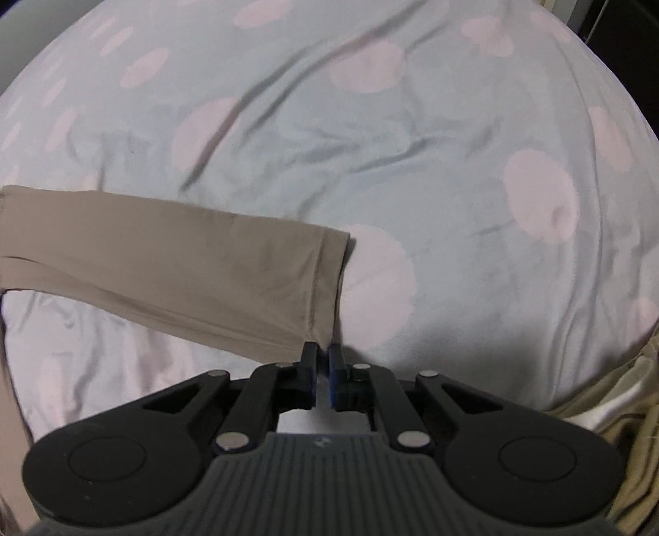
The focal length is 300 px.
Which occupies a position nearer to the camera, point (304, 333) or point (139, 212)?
point (304, 333)

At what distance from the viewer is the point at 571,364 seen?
0.485 ft

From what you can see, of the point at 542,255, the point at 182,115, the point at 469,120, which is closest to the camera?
the point at 542,255

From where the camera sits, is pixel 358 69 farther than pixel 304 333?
Yes

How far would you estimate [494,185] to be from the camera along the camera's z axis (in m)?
0.178

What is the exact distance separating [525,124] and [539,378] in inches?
7.47

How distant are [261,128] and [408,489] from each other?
0.225 m

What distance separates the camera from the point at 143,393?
0.174 metres

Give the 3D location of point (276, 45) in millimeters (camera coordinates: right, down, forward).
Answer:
(-44, -213, 225)

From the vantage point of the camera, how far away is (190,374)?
17.6 centimetres

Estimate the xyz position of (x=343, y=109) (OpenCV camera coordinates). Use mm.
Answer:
(15, -120, 201)

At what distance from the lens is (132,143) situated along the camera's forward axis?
0.731 ft

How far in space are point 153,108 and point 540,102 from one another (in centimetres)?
35.6

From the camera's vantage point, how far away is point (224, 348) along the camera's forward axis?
6.87 inches

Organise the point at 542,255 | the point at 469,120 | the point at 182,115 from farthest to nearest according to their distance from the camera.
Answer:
the point at 182,115, the point at 469,120, the point at 542,255

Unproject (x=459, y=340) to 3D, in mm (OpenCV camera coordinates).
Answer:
(78, 38, 162)

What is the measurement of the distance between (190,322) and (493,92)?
0.287 m

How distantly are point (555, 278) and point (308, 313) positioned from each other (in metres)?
0.162

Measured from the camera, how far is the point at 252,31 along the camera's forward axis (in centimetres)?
23.7

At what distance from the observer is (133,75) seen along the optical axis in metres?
0.253

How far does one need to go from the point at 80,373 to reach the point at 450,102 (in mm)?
366

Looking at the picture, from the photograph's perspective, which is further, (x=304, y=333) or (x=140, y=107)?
(x=140, y=107)

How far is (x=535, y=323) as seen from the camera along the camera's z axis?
157mm
